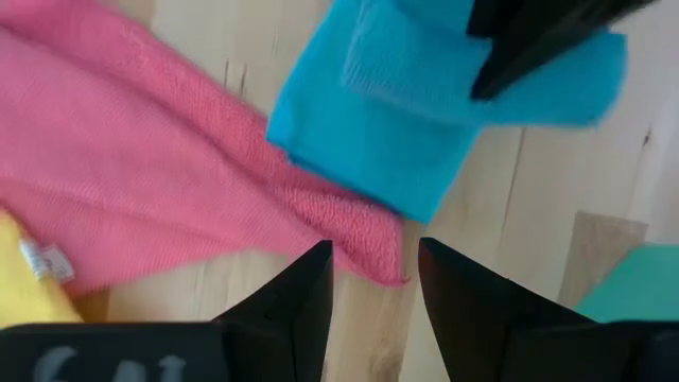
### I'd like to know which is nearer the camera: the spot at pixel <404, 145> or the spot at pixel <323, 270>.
The spot at pixel <323, 270>

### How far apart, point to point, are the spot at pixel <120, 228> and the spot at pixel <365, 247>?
131 mm

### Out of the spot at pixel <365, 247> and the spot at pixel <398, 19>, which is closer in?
The spot at pixel <398, 19>

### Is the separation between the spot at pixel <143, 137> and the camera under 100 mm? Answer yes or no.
No

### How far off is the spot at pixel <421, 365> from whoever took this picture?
205 mm

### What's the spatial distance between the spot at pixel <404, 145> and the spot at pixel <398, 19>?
65 mm

